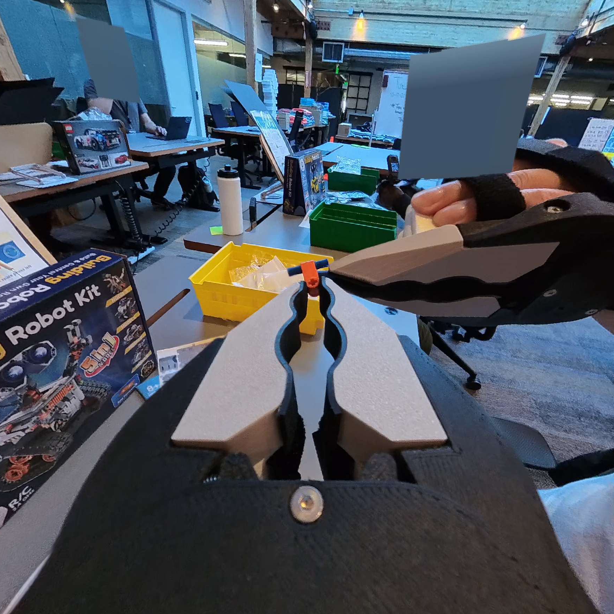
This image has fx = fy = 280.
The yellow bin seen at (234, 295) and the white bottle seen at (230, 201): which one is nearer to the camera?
The yellow bin is closer.

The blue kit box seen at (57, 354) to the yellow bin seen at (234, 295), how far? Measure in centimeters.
approx 30.7cm

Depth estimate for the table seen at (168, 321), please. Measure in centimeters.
That's 63.4cm.

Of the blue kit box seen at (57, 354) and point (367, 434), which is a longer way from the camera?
The blue kit box seen at (57, 354), I'd say.

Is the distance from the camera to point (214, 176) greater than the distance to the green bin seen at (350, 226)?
Yep

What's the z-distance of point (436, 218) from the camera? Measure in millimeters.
Roughly 143mm from the viewpoint.

